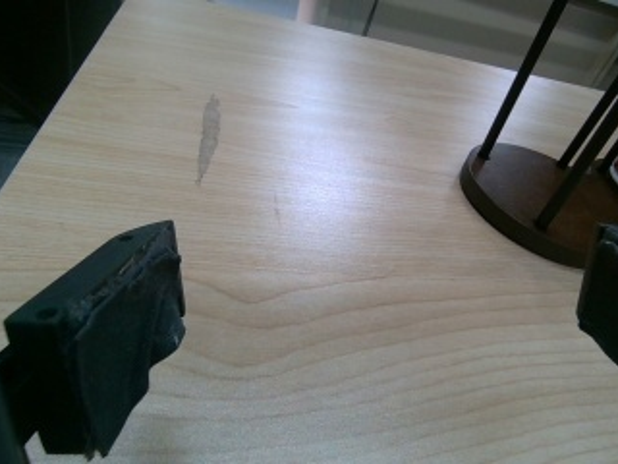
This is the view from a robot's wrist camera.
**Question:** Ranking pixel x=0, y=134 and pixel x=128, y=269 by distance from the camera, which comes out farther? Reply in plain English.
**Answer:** I think pixel x=0, y=134.

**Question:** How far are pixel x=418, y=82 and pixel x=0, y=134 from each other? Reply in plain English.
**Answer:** They're about 137.7 centimeters apart.

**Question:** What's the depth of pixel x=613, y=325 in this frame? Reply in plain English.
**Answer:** I'd estimate 8.0 centimeters.

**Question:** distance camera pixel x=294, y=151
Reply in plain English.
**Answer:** It's about 23.8 centimeters away.

